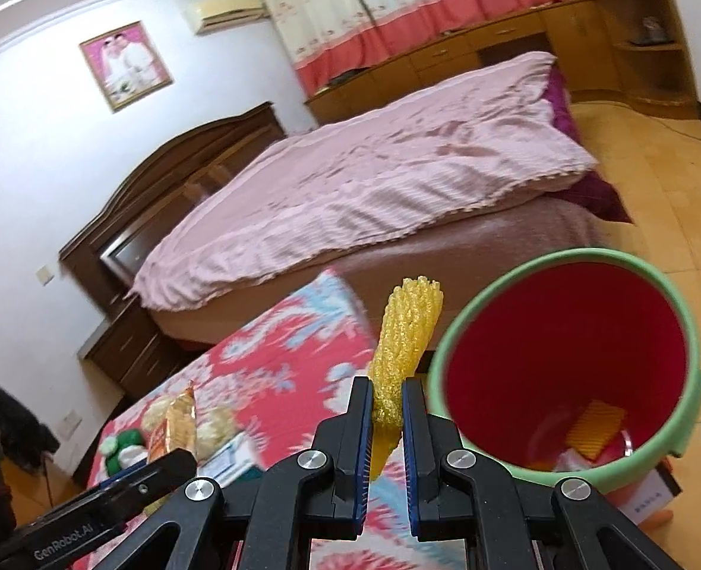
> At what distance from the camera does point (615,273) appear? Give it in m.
0.291 m
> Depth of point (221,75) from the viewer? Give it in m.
2.560 m
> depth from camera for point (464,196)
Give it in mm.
663 mm
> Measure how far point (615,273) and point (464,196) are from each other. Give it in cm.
40.6 cm
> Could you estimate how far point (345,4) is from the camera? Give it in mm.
2638 mm
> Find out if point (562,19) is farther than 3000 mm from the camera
no
